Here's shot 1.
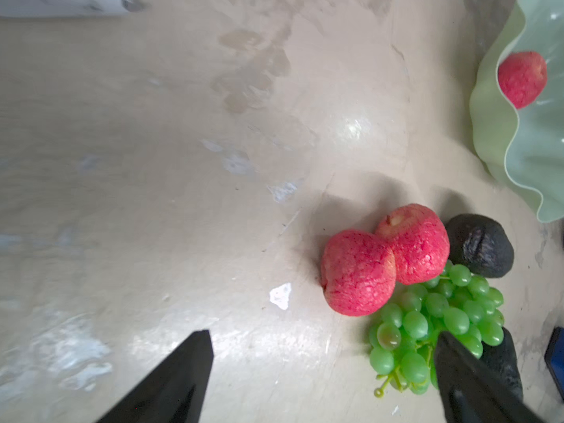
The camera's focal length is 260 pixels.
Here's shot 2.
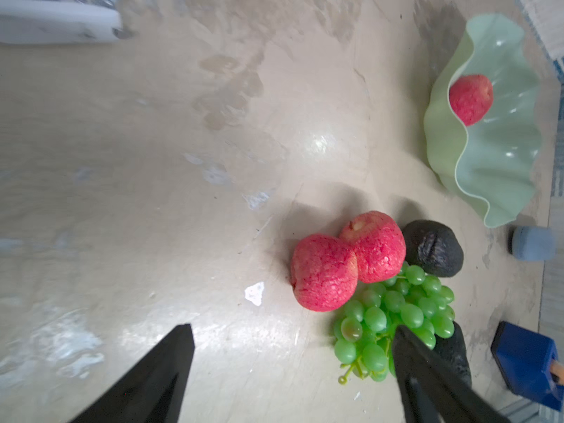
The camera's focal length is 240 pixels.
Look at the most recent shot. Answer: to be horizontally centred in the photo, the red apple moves left.
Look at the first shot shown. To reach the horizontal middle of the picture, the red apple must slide left.
